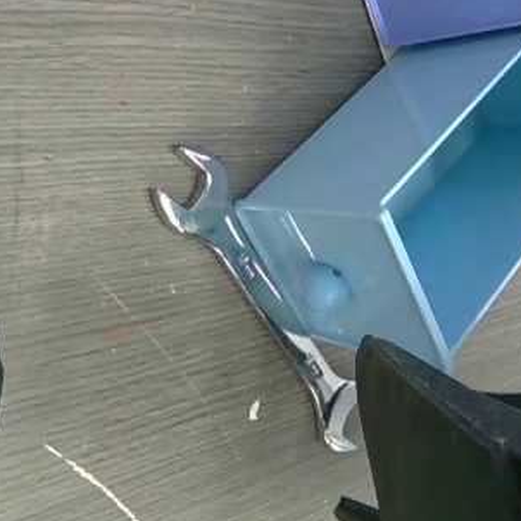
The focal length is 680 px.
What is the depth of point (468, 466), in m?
0.09
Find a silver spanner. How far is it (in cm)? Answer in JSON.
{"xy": [211, 221], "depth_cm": 26.7}
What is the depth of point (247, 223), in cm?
27.6
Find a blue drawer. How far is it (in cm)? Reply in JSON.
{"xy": [364, 221], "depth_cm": 21.8}
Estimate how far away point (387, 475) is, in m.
0.12
